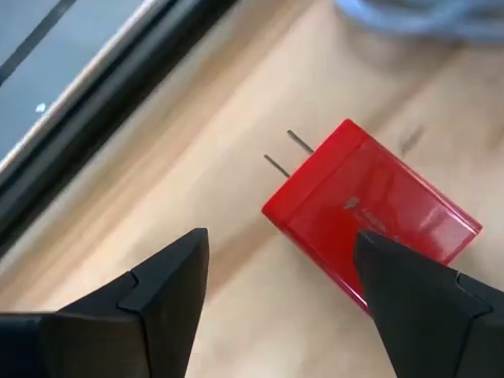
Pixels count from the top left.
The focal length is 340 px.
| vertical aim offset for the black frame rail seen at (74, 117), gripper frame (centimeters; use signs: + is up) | 3.5 |
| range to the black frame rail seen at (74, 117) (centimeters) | 15.3 |
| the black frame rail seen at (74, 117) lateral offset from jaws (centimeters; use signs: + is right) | -9.1 |
